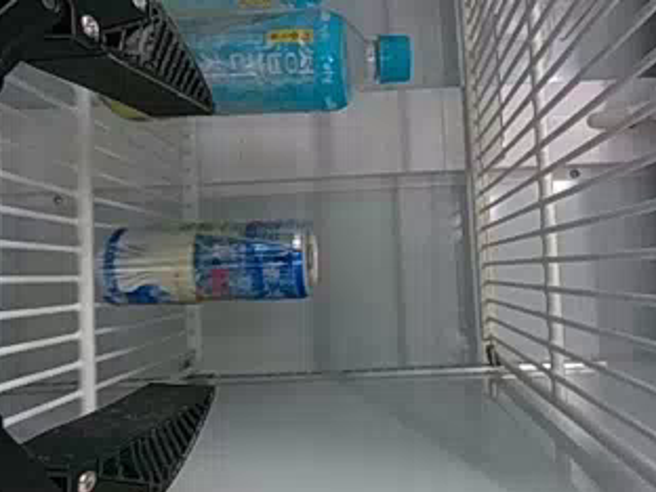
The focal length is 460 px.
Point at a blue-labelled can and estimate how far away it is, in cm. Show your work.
Position in the image: (190, 263)
Edges: (206, 223), (209, 299)
Apparent size = √((209 − 206)² + (299 − 223)²) = 76 px
Real size ≈ 4.8 cm
Depth = focal length × real size / apparent size = 460 × 4.8 / 76 = 29.1 cm
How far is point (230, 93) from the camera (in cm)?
29.6
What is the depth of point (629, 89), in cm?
44.1
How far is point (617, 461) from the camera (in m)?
0.219
